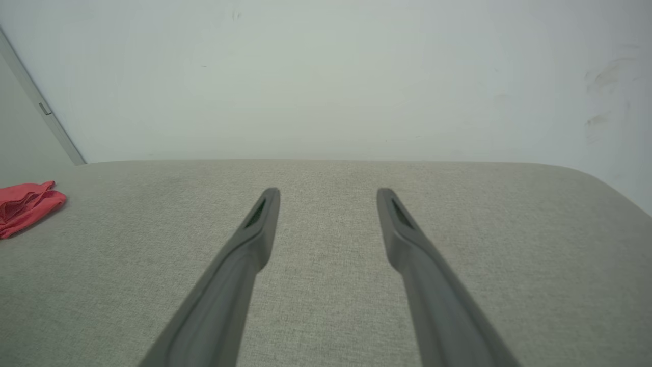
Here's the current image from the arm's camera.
### From where this photo was taken, how far away is the spot at (270, 171) (centimetres)? Round it.
roughly 43 cm

### How far apart, point to point, are the spot at (252, 109) and the spot at (285, 17) (centimetres)? Round it.
roughly 21 cm

### Has the spot at (318, 317) got more than 11 cm of space between it and the camera?
yep

### I'd like to know which is nearer the camera: the spot at (252, 109) or the spot at (285, 17).
the spot at (285, 17)

### Straight-line distance, the spot at (588, 51) to the spot at (137, 165) (centimetres)? Round it.
roughly 92 cm

### Measure the spot at (318, 317) to the spot at (131, 246), straight line. Give it in centimetres. Round it.
roughly 25 cm

